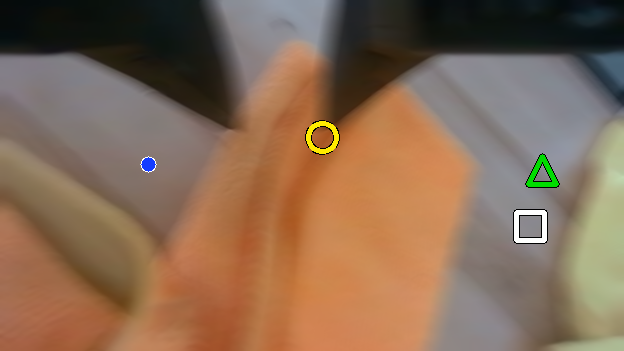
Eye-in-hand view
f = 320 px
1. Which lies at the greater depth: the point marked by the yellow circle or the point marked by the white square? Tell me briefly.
Probably the point marked by the white square.
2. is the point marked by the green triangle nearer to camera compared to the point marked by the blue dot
nope
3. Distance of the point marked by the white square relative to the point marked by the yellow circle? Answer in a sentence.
They're about 16.6 centimeters apart.
